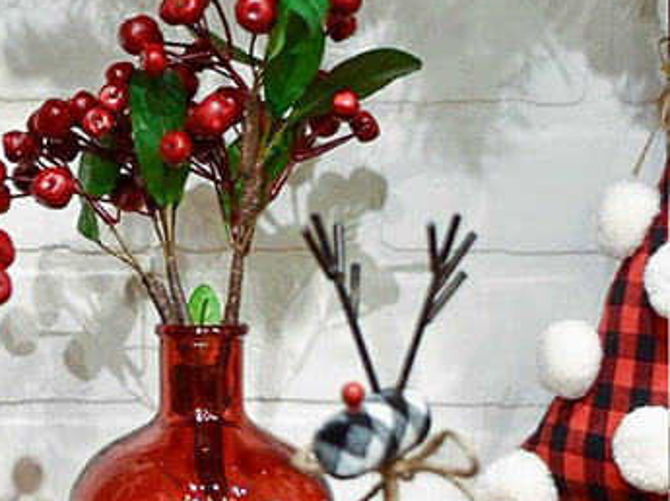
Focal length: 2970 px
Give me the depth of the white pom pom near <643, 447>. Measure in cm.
144.9 centimetres
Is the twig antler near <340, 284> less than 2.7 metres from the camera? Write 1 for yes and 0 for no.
1
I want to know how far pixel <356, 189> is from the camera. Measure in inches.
61.6 inches
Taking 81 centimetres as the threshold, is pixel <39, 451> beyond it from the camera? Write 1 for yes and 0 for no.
1
